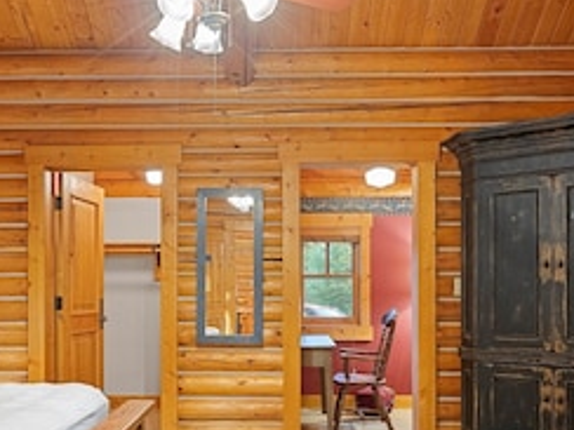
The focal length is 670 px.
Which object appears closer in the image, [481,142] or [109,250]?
[481,142]

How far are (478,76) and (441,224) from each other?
1150mm

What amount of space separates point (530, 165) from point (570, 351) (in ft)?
3.99

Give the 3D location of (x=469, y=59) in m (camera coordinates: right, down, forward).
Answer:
(1.36, -1.13, 5.32)

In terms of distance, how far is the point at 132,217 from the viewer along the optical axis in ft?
24.3

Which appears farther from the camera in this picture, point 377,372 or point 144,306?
point 144,306

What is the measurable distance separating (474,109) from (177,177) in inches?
90.7

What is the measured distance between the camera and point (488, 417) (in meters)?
4.47

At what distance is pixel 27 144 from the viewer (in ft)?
17.0

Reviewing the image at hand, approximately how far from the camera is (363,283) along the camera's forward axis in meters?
7.27

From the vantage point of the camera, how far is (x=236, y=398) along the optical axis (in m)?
4.98

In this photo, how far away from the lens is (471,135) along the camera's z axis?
4.71 meters

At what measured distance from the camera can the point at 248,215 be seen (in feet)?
16.9

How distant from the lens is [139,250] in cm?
744

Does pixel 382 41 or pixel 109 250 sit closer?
pixel 382 41

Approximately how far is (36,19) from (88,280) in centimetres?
228

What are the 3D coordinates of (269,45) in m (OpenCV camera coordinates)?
(-0.15, -1.24, 5.24)

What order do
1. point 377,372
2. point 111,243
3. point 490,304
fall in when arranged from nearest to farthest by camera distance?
point 490,304
point 377,372
point 111,243

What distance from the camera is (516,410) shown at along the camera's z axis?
4.37 metres

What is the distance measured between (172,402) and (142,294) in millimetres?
2732

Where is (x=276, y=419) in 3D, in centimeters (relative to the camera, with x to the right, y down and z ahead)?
(-9, 158, 495)

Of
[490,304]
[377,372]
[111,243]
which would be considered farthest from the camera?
[111,243]

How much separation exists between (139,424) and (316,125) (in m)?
2.97
